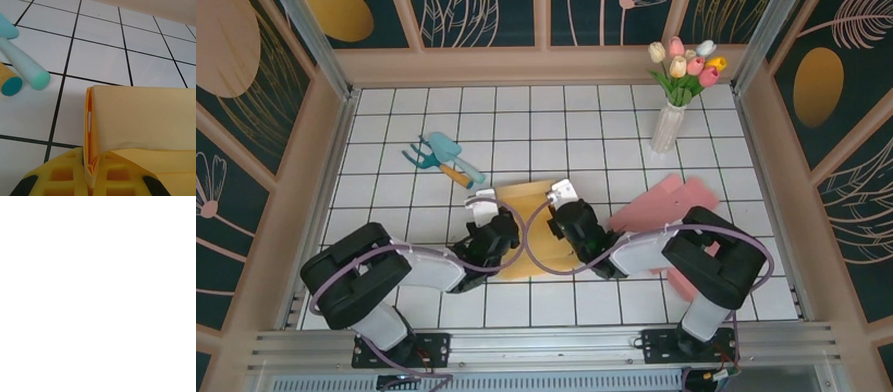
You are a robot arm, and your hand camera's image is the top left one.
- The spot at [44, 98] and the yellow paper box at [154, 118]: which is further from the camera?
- The spot at [44, 98].
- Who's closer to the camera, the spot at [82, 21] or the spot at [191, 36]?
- The spot at [82, 21].
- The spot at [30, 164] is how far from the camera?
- 0.140 m.
